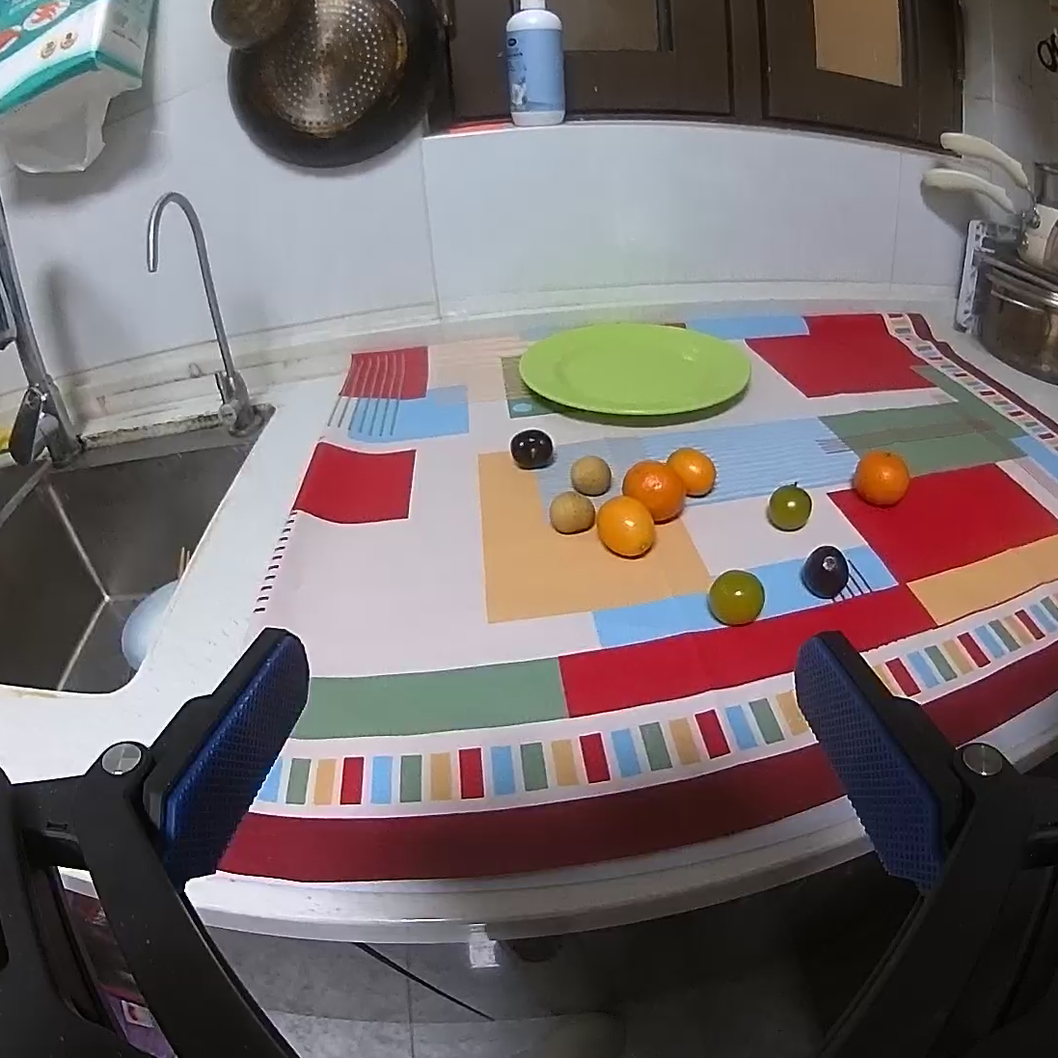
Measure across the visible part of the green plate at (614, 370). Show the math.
Physical size ~ 21.8 cm
Edge pixels: (520, 369), (749, 369)
Apparent size = 749 - 520 = 229 px
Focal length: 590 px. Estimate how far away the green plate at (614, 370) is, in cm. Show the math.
Depth = focal length * physical size / apparent size = 590 * 21.8 / 229 = 56.2 cm
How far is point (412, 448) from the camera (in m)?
0.47
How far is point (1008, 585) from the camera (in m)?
0.29
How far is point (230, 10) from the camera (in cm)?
35.1
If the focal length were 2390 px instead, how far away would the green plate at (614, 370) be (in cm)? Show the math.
Depth = focal length * physical size / apparent size = 2390 * 21.8 / 229 = 227.5 cm
